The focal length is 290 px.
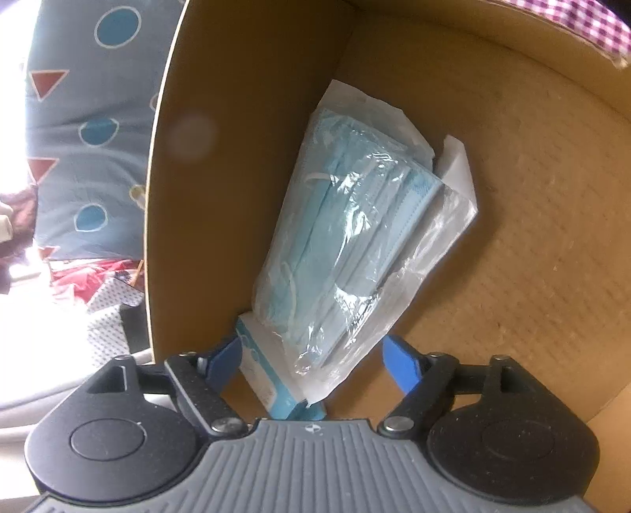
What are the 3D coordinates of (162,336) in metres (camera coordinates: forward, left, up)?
(0.216, 0.124, -0.055)

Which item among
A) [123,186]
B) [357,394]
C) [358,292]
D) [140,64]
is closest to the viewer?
[358,292]

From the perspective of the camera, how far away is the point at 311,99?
0.155 meters

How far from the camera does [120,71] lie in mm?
879

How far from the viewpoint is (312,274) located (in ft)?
0.616

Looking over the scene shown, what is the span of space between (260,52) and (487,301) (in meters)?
0.167

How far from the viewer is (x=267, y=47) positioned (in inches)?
4.66

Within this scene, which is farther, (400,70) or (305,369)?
(305,369)

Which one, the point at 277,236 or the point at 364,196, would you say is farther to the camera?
the point at 277,236

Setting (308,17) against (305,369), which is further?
(305,369)

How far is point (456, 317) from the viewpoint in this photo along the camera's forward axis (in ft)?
0.452

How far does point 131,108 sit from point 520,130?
1.525m

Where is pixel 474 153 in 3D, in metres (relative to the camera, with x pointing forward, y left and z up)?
(0.113, -0.074, 0.053)

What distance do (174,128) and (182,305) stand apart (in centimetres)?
13.3

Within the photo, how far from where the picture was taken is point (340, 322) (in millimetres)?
178

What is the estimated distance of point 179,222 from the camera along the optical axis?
16.1 cm

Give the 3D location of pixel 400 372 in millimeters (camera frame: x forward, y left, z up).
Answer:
(105, -33, -40)

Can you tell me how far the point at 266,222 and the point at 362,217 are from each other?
7.7cm

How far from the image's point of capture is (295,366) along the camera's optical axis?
8.72 inches

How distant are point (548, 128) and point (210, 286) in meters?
0.230

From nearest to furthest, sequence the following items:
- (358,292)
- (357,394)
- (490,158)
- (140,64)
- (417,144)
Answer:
1. (490,158)
2. (417,144)
3. (358,292)
4. (357,394)
5. (140,64)

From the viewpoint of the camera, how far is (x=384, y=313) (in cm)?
15.7

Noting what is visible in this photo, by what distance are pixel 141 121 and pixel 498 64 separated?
1.534m
